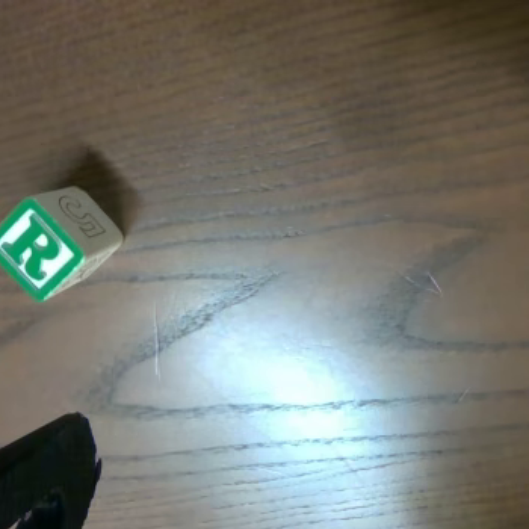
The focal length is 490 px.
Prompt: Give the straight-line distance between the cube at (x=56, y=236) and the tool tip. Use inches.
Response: It's 5.3 in.

